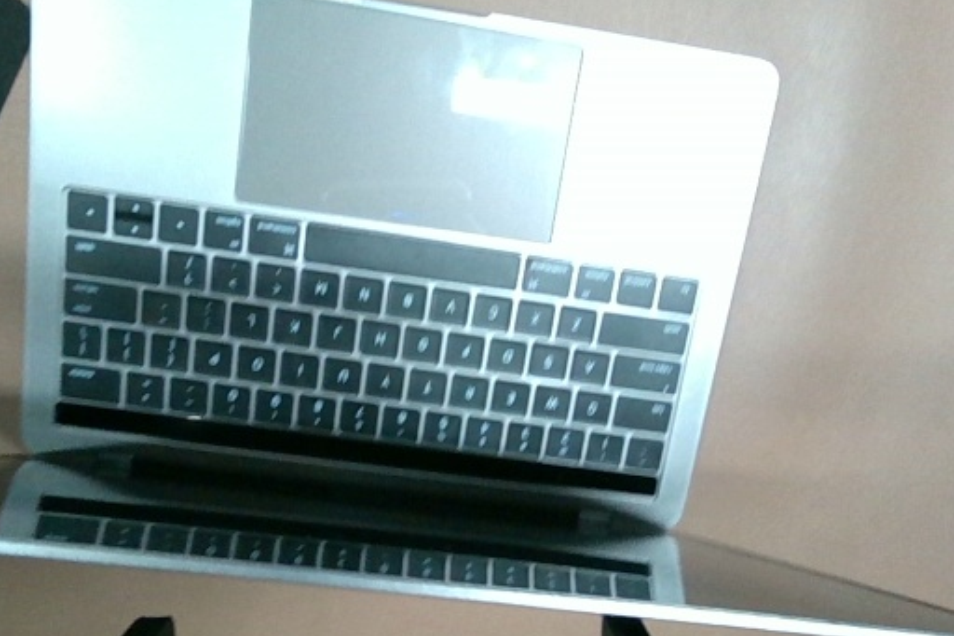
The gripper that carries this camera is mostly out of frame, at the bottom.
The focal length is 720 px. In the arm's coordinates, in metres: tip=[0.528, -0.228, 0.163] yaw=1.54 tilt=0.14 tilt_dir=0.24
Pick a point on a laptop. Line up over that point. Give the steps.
Laptop: pixel (401, 254)
Spot straight below the gripper: (401, 415)
Gap right in the picture ≈ 0.003 m
Gap up in the picture ≈ 0.071 m
Picture right, in the arm's axes = (cos(yaw), sin(yaw)) = (cos(1.54), sin(1.54)) = (0.031, 1.000)
Picture up, in the arm's axes = (-sin(yaw), cos(yaw)) = (-1.000, 0.031)
Move = gap right × picture right + gap up × picture up = 0.003 × (0.031, 1.000) + 0.071 × (-1.000, 0.031) = (-0.071, 0.005) m
New position = tip + move = (0.528, -0.228) + (-0.071, 0.005) = (0.457, -0.223) m
Length of the move = √((-0.071)² + 0.005²) = 0.071 m
Lined up before the move (within 0.02 m)? 0.071 ≥ 0.02, so no
